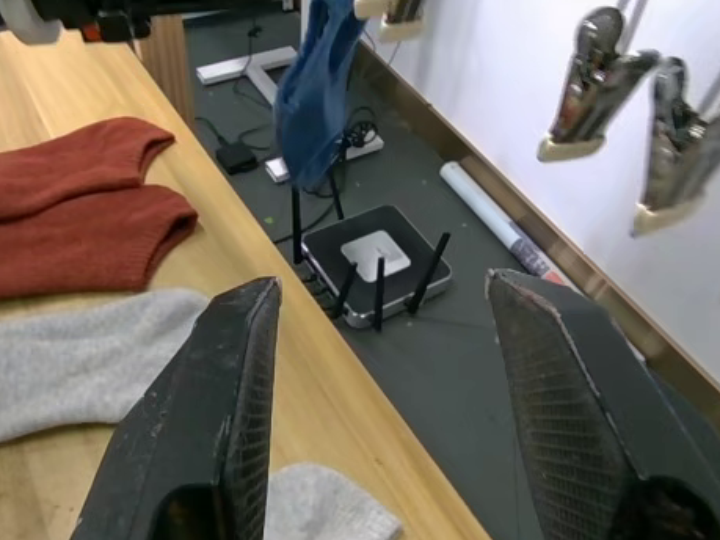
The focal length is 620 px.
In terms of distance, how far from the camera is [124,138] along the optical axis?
0.476 meters

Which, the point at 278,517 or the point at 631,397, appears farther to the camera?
the point at 278,517

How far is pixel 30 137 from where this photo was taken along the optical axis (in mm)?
489

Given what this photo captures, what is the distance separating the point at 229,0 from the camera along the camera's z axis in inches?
9.39

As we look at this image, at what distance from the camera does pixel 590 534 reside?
7.0cm

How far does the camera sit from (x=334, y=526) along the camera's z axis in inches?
12.04

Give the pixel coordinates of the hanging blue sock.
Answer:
[316, 87]

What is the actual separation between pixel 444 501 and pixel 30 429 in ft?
0.723

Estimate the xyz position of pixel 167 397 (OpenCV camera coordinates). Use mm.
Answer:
(-22, 15, 70)

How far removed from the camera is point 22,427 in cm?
31.7

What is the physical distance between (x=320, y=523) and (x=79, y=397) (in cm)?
15.0

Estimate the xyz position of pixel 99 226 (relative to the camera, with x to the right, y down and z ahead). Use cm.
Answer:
(-18.4, -3.0, 42.1)

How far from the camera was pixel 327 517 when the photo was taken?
30.9 cm

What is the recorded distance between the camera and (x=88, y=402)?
0.336m

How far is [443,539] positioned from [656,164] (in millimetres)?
205

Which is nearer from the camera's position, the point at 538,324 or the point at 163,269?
the point at 538,324

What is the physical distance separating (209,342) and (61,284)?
35.1cm

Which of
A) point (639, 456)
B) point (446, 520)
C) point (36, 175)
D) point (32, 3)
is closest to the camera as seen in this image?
point (639, 456)
